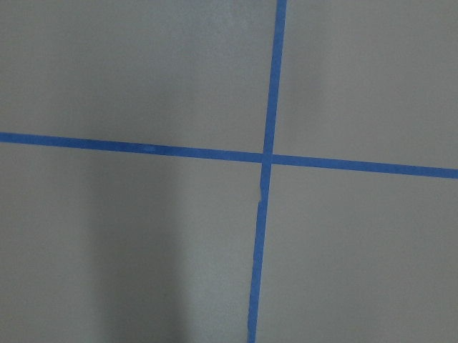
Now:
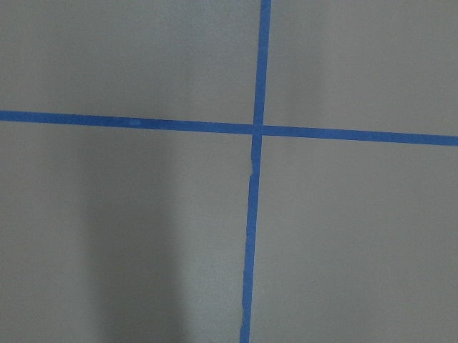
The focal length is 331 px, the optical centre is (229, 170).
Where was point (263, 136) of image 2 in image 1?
[273, 165]
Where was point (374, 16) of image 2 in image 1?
[383, 51]
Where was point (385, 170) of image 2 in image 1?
[390, 200]
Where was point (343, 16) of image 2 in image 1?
[353, 50]
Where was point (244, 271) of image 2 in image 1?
[250, 297]
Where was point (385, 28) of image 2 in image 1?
[393, 63]
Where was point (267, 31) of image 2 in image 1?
[279, 63]
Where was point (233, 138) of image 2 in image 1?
[243, 166]
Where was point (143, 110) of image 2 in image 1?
[155, 136]
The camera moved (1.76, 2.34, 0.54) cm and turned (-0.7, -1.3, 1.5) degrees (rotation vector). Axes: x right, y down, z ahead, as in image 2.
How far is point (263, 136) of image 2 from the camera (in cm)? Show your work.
Same point in image 1: (273, 165)
Lens distortion: small
With the camera's turn undone = (273, 165) rotated by (0.7, 1.3, -1.5) degrees = (280, 160)
Parallax in y = 160 - 136 = 24 px
Pixels from centre = 160 - 170 = -10 px
Depth = (focal length * move down - pixels from centre * move ahead) / parallax = (331 * 2.34 - (-10) * 0.54) / 24 = (774.54 - (-5.4)) / 24 = 779.94 / 24 = 32.5 cm
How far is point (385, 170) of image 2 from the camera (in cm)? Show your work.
Same point in image 1: (390, 200)
Lens distortion: small
With the camera's turn undone = (390, 200) rotated by (0.7, 1.3, -1.5) degrees = (400, 192)
Parallax in y = 192 - 170 = 22 px
Pixels from centre = 192 - 170 = 22 px
Depth = (focal length * move down - pixels from centre * move ahead) / parallax = (331 * 2.34 - 22 * 0.54) / 22 = (774.54 - 11.88) / 22 = 762.66 / 22 = 34.7 cm
